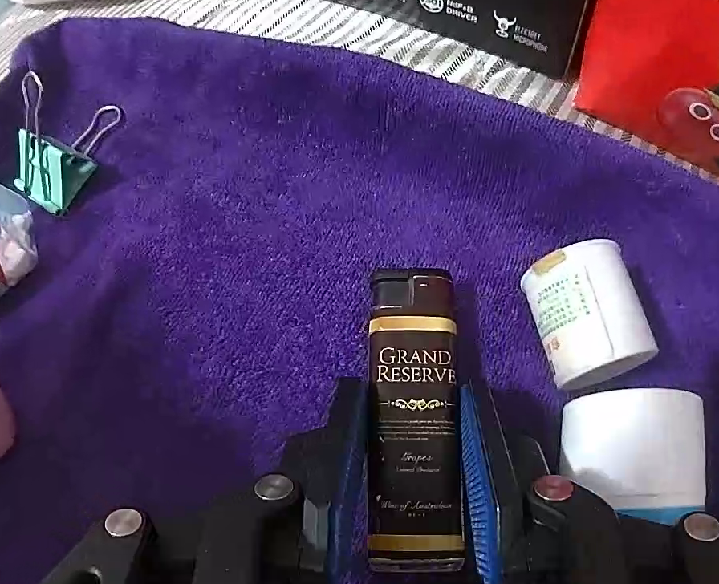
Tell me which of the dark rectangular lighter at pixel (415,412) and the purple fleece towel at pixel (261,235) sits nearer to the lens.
the dark rectangular lighter
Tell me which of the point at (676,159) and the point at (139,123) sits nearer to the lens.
the point at (676,159)
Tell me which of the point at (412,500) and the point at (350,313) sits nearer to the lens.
the point at (412,500)
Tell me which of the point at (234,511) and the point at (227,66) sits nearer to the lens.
the point at (234,511)
